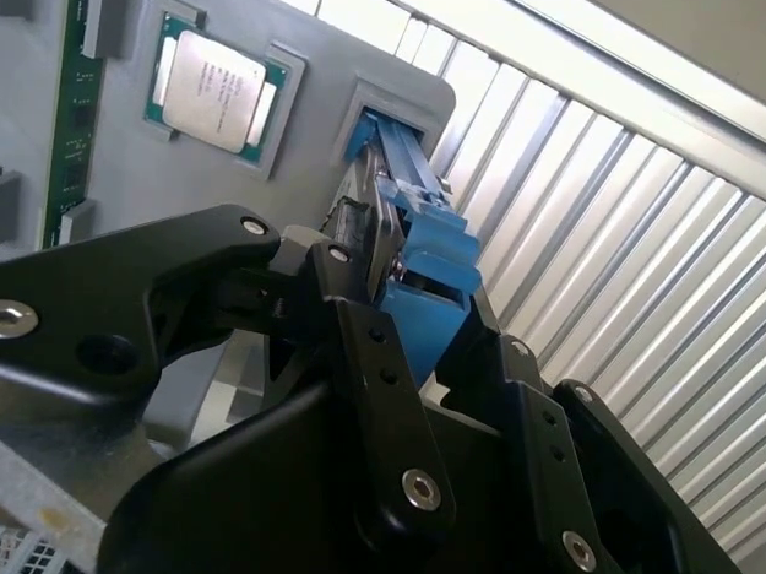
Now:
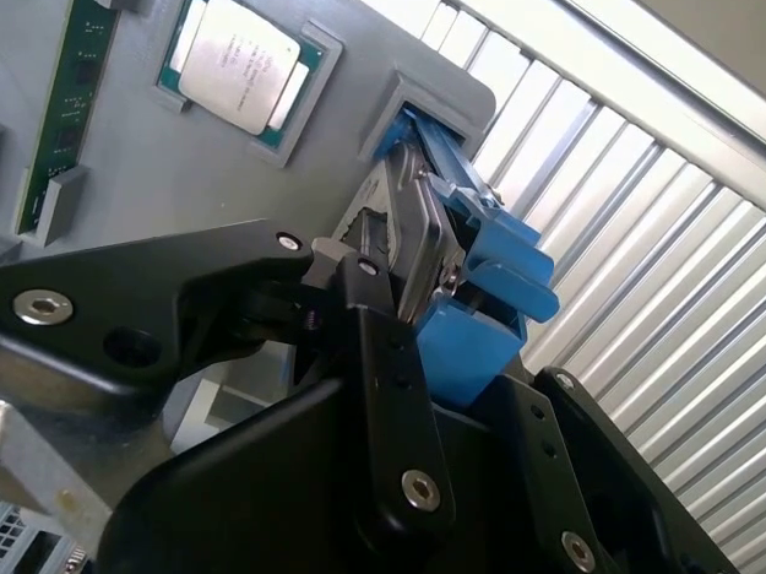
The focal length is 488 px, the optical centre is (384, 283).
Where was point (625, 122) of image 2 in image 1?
[594, 113]
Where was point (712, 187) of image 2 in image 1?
[684, 166]
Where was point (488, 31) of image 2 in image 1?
[457, 41]
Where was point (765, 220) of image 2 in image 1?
[739, 193]
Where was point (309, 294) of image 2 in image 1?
moved
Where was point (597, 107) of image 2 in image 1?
[566, 101]
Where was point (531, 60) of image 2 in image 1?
[499, 64]
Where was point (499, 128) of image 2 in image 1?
[475, 130]
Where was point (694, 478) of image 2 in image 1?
[693, 453]
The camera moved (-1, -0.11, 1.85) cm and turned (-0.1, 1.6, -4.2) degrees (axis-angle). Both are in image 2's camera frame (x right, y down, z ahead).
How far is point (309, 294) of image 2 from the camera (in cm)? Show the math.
Same point in image 1: it moved, so can't triangulate
Depth ~ 11.7 cm
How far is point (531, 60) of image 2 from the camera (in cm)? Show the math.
Same point in image 1: (499, 64)
Lens distortion: small
Corrected for the turn = (499, 64) rotated by (0.1, -1.6, 4.2) degrees = (500, 73)
Disparity in x = 500 - 531 = -31 px
Pixels from centre = 500 - 384 = 116 px
Depth = (focal length * move right - pixels from centre * move ahead) / disparity = (488 * (-1) - 116 * 1.85) / (-31) = (-488 - 214.6) / (-31) = -702.6 / (-31) = 22.7 cm
